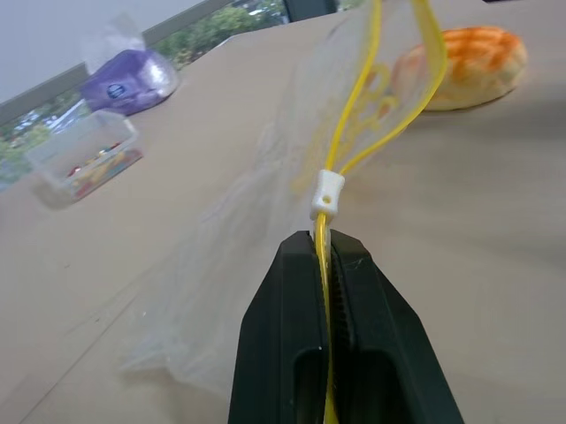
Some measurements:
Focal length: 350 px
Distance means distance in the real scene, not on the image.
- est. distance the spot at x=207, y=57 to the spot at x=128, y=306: 56 centimeters
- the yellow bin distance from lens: can't see any yellow bin
